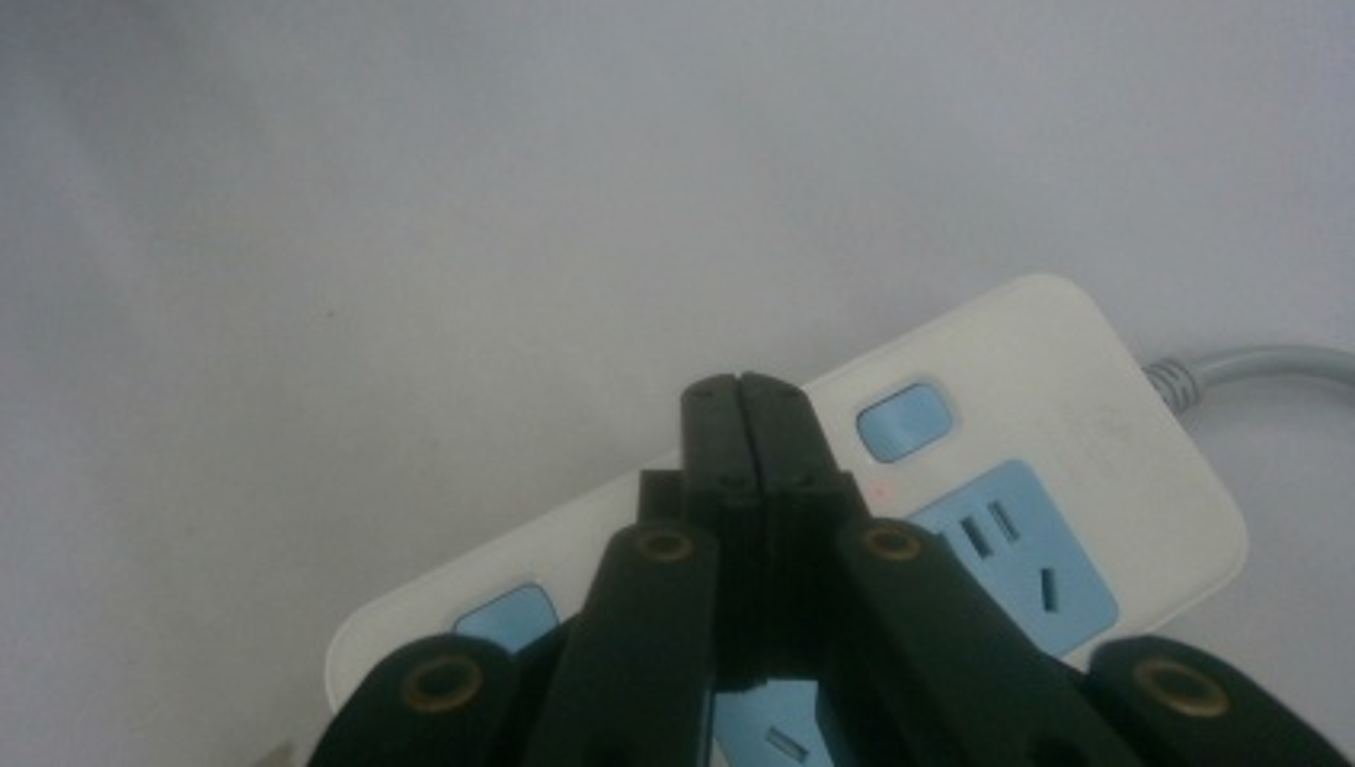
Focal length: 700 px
**Question:** Would the blue switch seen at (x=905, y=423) be too wide for fingers opened to 2.2 cm? Yes or no?
**Answer:** No

**Question:** hey, quick one: which side does the blue switch need to scoot toward to be centred horizontally in the picture?
**Answer:** left

